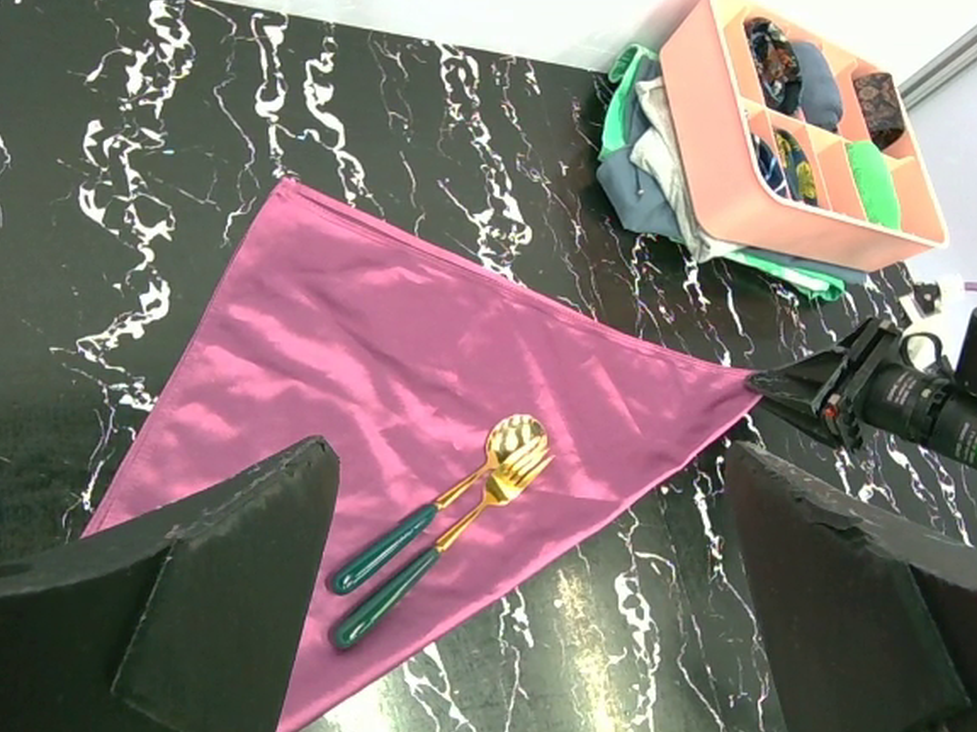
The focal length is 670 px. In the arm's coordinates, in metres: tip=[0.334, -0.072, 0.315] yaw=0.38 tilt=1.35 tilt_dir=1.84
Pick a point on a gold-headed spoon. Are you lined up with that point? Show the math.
Gold-headed spoon: at (452, 495)
Spot straight below the gripper: (307, 597)
Offset right in the picture ~ 0.084 m
Offset up in the picture ~ 0.073 m
Picture right, in the arm's axes = (cos(yaw), sin(yaw)) = (cos(0.38), sin(0.38)) = (0.929, 0.371)
Picture up, in the arm's axes = (-sin(yaw), cos(yaw)) = (-0.371, 0.929)
Move = offset right * picture right + offset up * picture up = 0.084 * (0.929, 0.371) + 0.073 * (-0.371, 0.929) = (0.051, 0.099) m
Target = tip + move = (0.334, -0.072) + (0.051, 0.099) = (0.385, 0.027) m
Length of the move = sqrt(0.051**2 + 0.099**2) = 0.111 m
Lined up (within 0.02 m)? 0.111 >= 0.02, so no
